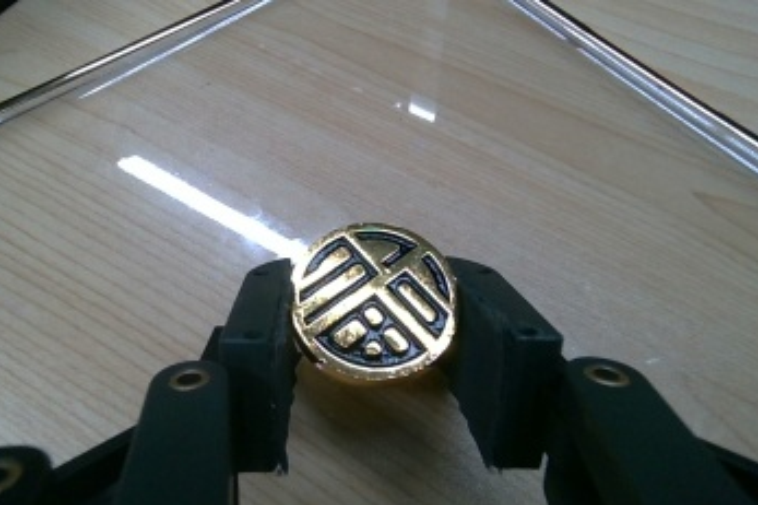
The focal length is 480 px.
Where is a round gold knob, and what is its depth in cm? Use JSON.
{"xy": [374, 283], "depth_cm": 8.9}
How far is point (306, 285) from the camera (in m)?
0.090
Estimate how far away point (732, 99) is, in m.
0.151
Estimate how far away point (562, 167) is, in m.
0.139
